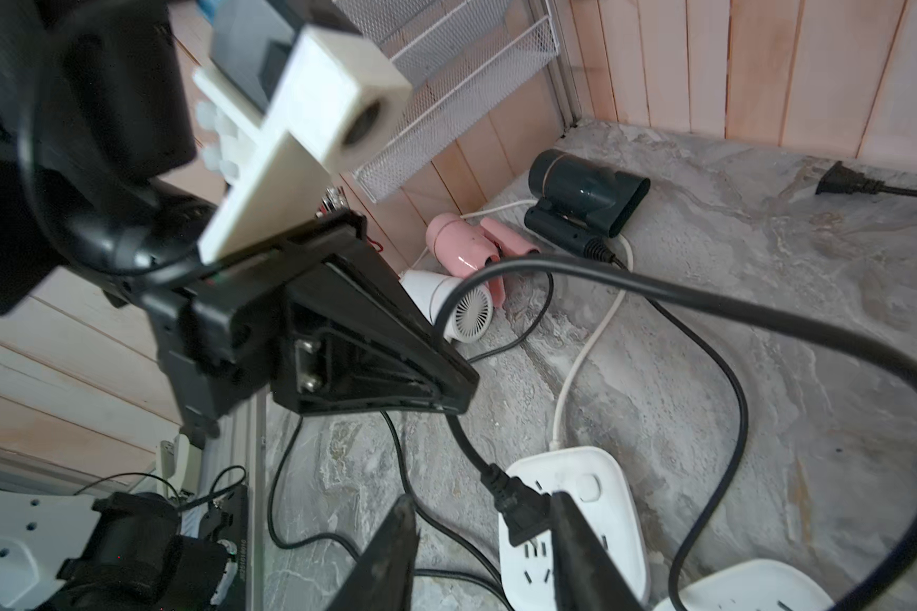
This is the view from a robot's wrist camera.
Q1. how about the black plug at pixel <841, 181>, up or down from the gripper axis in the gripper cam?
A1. Up

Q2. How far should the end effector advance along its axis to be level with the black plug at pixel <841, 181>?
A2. 274 millimeters

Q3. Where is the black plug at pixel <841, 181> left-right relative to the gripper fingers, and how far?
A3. Right by 319 millimeters

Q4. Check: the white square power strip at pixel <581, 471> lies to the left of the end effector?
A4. Nope

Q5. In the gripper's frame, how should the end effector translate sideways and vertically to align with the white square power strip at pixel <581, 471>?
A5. Right by 70 millimeters and down by 128 millimeters

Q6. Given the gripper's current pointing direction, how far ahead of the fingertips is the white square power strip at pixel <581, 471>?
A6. 124 millimeters

